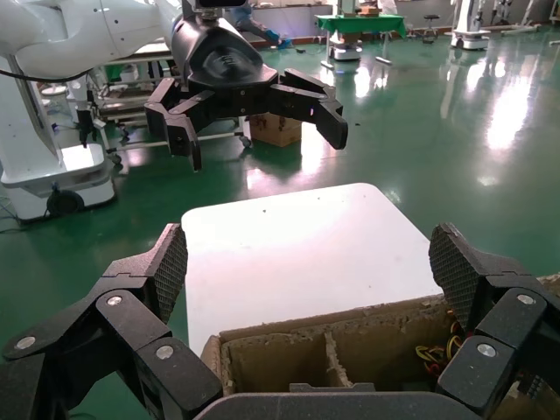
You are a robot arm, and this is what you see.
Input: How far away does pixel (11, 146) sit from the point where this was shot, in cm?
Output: 206.1 cm.
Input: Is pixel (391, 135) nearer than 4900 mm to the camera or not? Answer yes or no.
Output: Yes.
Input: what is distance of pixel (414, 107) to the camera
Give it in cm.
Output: 385.2 cm.
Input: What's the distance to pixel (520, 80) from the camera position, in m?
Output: 4.437 m.
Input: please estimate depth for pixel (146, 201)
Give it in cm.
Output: 253.7 cm.
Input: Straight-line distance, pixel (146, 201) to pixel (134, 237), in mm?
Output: 398 mm.
